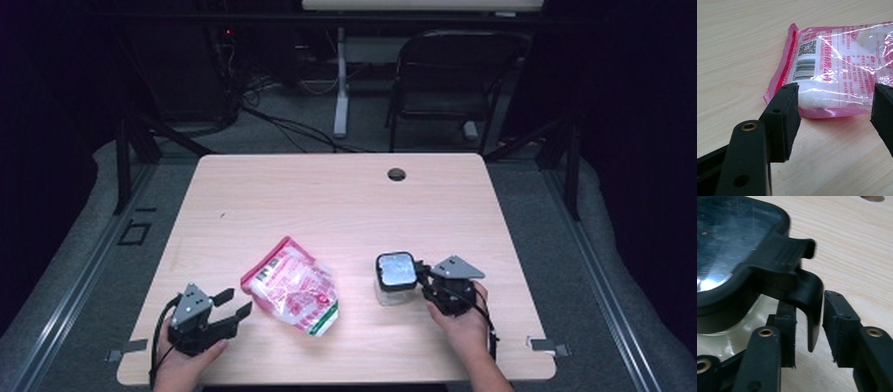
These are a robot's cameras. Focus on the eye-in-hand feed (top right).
The direct distance between the surface at (777, 28) and the pink bag near (863, 68) works out to 17 cm.
The direct distance between the surface at (702, 70) and the surface at (823, 88) works out to 16 cm.
The direct distance between the surface at (863, 165) and the surface at (706, 128) works out to 15 cm.
The direct distance between the surface at (783, 176) and the surface at (837, 102) works out to 8 cm.
Of the surface at (702, 70) and the pink bag near (863, 68), the one sitting further away is the surface at (702, 70).
Comparing how far the surface at (777, 28) and the surface at (863, 165) are from the camera, the nearer is the surface at (863, 165).
